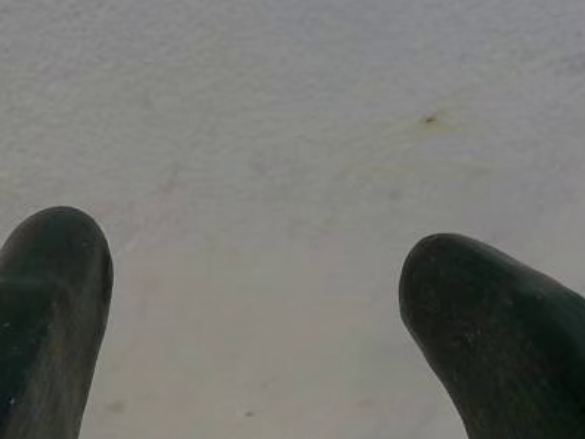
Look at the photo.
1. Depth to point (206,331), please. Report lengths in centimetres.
34.6 cm
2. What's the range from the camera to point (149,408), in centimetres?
39.0 cm
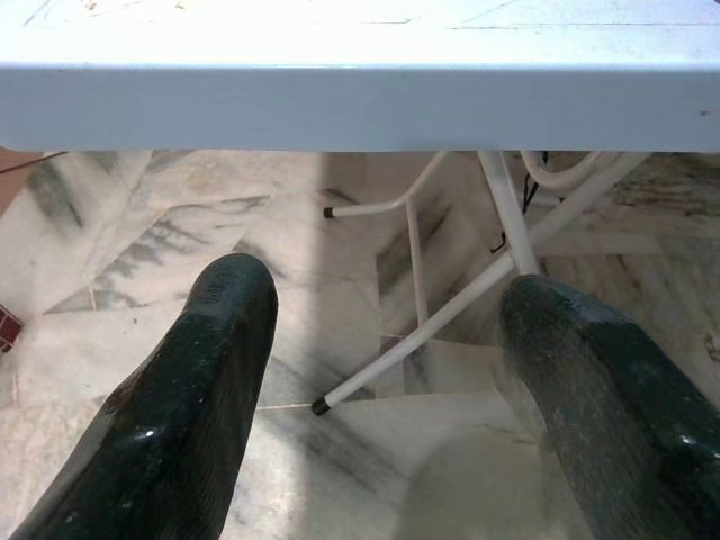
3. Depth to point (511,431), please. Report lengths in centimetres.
81.7 cm
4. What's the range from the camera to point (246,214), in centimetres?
108.3 cm
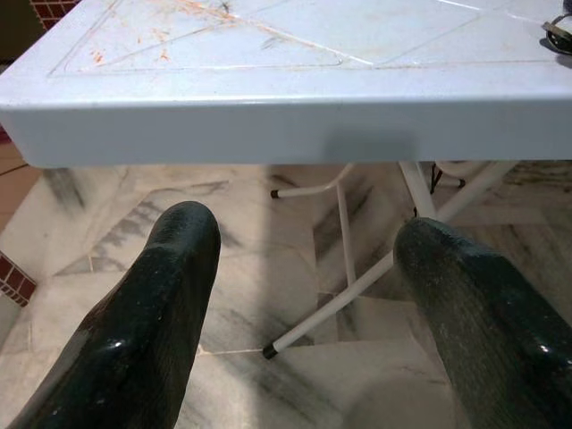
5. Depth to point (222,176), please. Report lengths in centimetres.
115.9 cm
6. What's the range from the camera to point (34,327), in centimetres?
86.1 cm
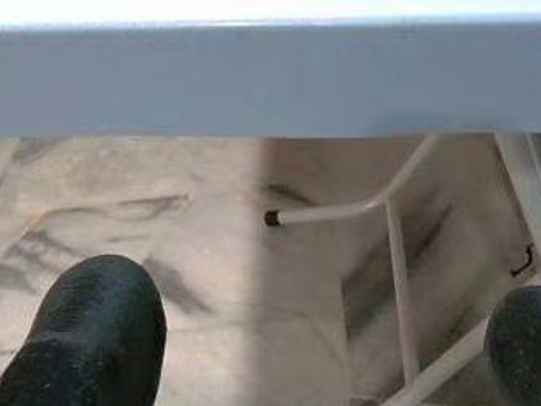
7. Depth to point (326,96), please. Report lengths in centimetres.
20.4 cm
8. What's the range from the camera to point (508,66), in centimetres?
19.5 cm
